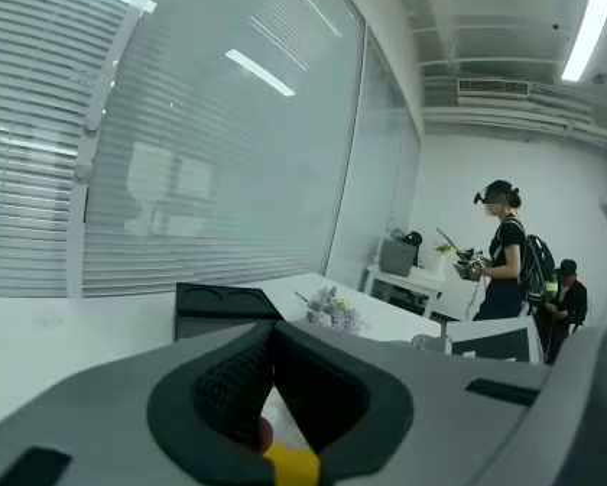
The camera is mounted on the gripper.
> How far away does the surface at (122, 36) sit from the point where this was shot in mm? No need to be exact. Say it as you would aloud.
two hundred thirty-seven millimetres
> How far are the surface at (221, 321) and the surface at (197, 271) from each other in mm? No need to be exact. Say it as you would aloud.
two hundred sixty-eight millimetres
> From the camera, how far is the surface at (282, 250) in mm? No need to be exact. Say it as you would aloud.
eight hundred sixty millimetres
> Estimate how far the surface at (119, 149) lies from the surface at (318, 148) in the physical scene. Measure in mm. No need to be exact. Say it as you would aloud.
seven hundred thirty-five millimetres
